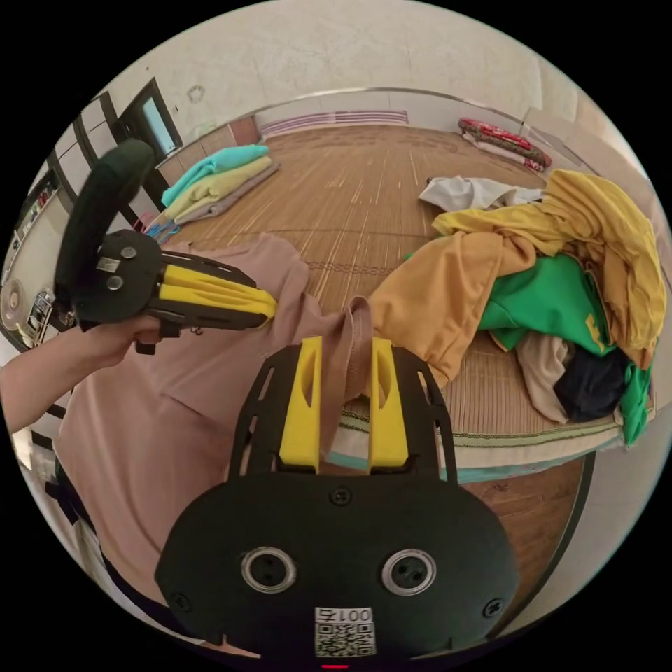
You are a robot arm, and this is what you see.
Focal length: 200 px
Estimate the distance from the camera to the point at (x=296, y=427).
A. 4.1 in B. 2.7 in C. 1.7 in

B

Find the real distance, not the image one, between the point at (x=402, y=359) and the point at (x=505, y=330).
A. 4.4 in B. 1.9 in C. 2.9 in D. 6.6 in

D

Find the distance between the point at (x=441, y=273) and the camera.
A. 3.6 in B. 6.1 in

B

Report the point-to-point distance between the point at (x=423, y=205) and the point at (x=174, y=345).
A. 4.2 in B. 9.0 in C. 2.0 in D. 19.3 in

D

